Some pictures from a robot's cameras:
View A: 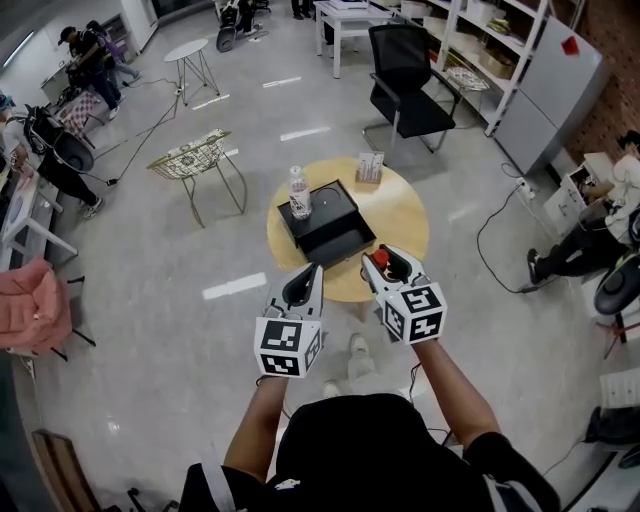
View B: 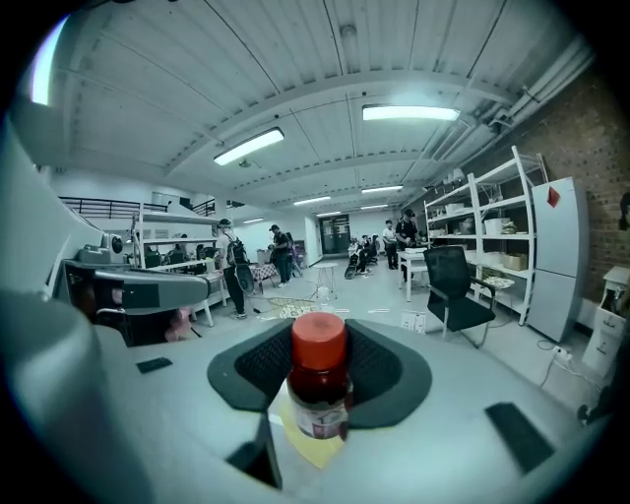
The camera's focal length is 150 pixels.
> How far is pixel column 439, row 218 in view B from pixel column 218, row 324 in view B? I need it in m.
4.93 meters
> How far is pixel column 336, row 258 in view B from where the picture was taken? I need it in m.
6.11 meters
